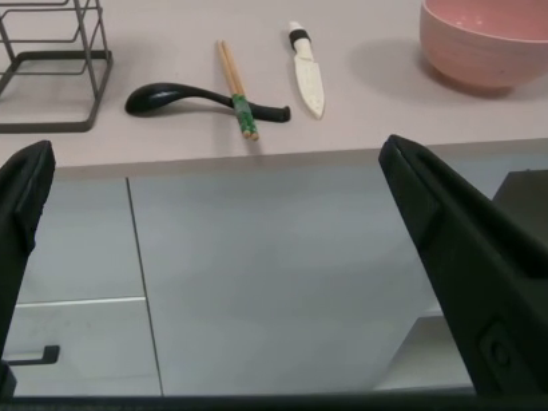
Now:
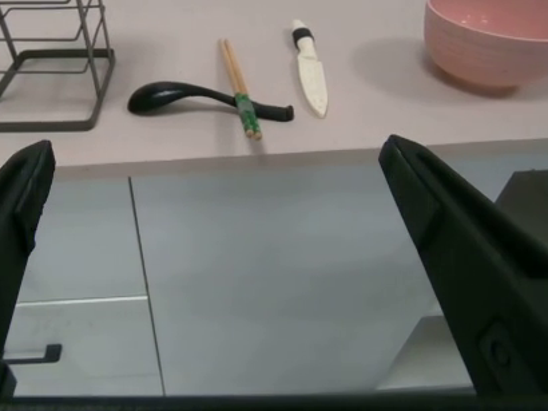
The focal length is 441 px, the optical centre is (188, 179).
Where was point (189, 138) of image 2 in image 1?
[186, 139]
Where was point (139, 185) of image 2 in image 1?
[137, 186]
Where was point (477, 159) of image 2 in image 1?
[474, 160]
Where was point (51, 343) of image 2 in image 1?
[49, 344]
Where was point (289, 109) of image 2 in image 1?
[286, 110]
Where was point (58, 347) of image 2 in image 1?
[55, 348]
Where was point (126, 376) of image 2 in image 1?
[124, 377]
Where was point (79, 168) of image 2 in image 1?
[77, 168]
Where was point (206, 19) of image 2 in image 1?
[203, 20]
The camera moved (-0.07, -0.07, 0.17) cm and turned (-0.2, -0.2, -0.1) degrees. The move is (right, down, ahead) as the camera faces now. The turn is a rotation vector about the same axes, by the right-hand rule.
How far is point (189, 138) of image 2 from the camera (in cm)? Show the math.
Same point in image 1: (186, 139)
Lens distortion: small
Without the rotation = (186, 139) rotated by (0.2, 0.2, 0.1) degrees = (188, 137)
Shift in x = 188 - 189 = -1 px, too small to triangulate
Estimated depth ~ 40.7 cm
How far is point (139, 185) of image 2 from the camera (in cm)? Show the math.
Same point in image 1: (137, 186)
Lens distortion: small
Without the rotation = (137, 186) rotated by (0.2, 0.2, 0.1) degrees = (139, 184)
Shift in y = 184 - 185 = -1 px, too small to triangulate
Estimated depth ~ 41.5 cm
